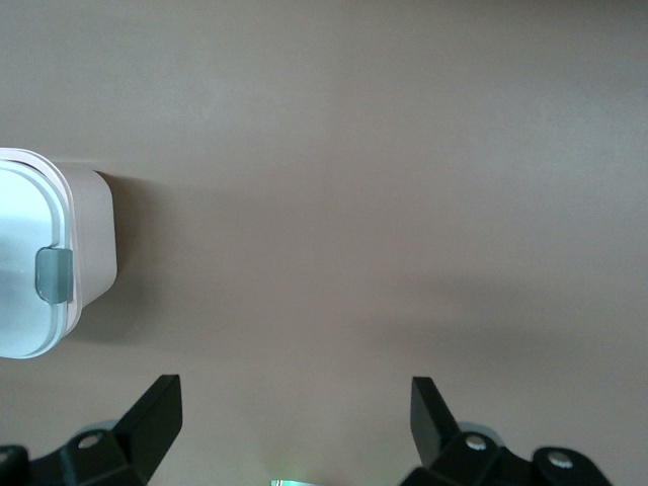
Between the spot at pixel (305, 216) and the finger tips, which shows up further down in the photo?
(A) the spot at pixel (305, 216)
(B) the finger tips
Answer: B
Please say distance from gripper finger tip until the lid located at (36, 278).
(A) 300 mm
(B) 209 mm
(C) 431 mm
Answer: C
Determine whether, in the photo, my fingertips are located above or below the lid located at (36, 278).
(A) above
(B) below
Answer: B
